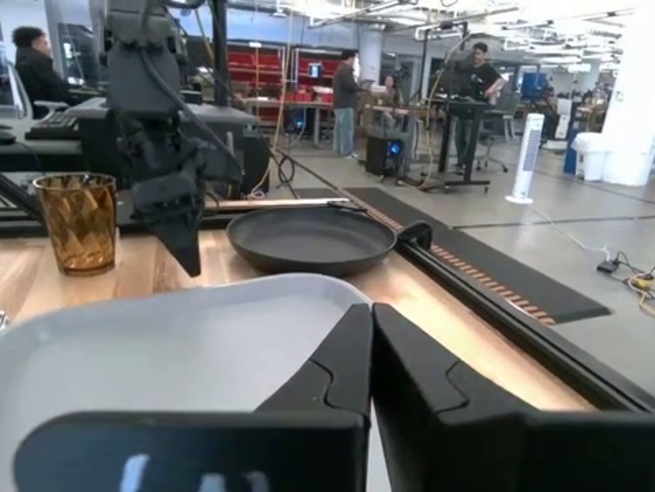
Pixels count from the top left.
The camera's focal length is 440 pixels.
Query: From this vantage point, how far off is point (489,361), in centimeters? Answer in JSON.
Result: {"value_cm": 42.2}
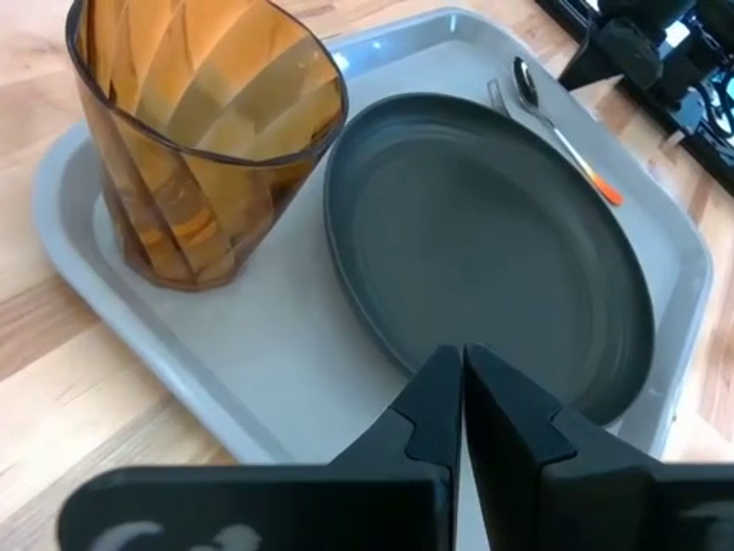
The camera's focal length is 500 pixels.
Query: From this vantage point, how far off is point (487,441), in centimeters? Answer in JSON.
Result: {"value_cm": 8.2}
